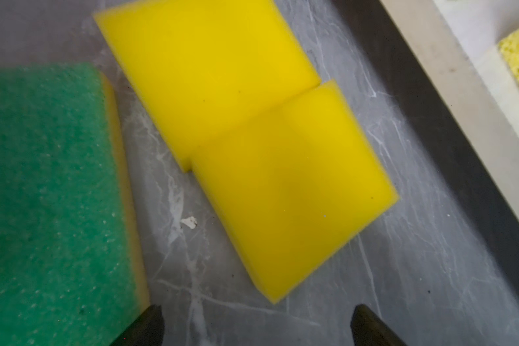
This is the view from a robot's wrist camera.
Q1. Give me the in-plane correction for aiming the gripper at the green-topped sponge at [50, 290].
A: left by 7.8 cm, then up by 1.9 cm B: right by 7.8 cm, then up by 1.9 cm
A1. A

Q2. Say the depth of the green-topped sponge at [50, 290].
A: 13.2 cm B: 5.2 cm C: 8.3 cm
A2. C

